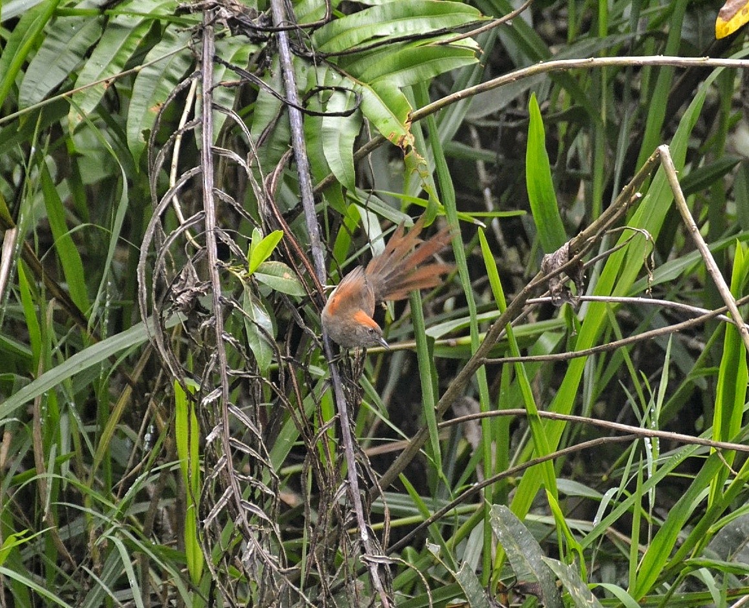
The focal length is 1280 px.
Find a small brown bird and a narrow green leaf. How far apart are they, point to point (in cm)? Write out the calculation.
Small brown bird: at (382, 286), depth: about 107.9 cm
Narrow green leaf: at (189, 476), depth: about 97.0 cm
Offset across the image: about 20.6 cm
Depth offset = 107.9 - 97.0 = 10.9 cm
Straight-line distance = sqrt(offset across the image^2 + depth offset^2) = sqrt(20.6^2 + 10.9^2) = 23.3 cm
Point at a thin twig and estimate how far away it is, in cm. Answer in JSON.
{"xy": [499, 477], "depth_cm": 97.2}
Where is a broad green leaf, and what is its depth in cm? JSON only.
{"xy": [541, 184], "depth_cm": 98.1}
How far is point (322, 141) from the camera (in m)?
0.98
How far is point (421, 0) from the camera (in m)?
1.02
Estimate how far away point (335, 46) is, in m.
1.04
